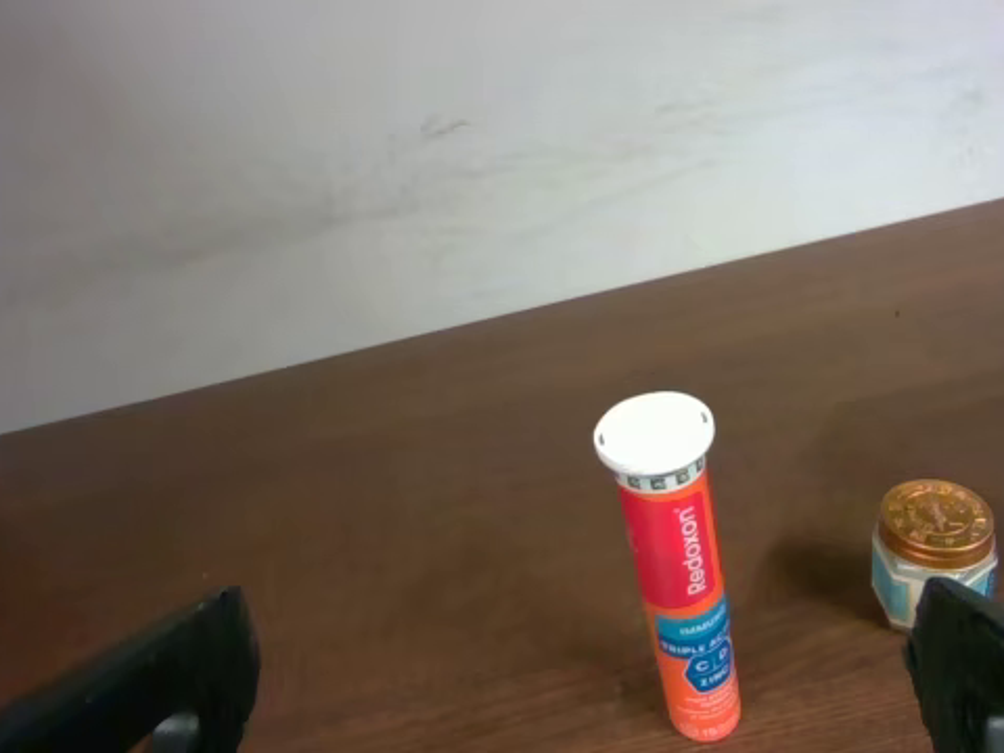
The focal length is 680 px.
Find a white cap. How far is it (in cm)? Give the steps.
Pixel: (655, 431)
Opposite edges: (594, 444), (714, 424)
Apparent span = √((714 - 594)² + (444 - 424)²) = 122 px
True span ≈ 3.2 cm
Depth = focal length · true span / apparent span = 680 · 3.2 / 122 = 17.8 cm
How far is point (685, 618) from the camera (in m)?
0.209
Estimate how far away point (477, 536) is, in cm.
37.3
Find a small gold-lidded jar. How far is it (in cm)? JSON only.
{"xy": [933, 540], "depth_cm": 24.1}
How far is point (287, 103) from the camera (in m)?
0.521
